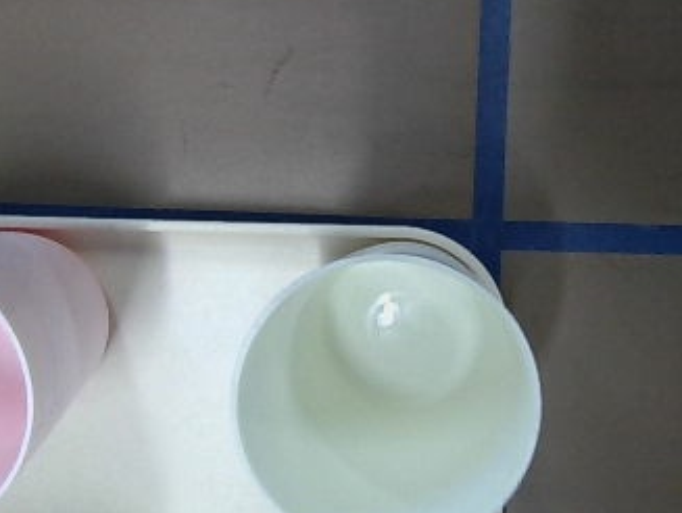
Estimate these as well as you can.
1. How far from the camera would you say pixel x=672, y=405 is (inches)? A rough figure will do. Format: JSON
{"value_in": 12}
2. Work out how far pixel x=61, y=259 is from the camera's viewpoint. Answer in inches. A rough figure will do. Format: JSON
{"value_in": 12}
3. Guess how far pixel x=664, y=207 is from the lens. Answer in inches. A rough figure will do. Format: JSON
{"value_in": 12}
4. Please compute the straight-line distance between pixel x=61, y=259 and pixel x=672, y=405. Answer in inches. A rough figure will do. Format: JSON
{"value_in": 8}
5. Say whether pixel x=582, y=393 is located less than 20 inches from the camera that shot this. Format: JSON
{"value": true}
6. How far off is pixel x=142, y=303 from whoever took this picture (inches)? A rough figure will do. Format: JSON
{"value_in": 13}
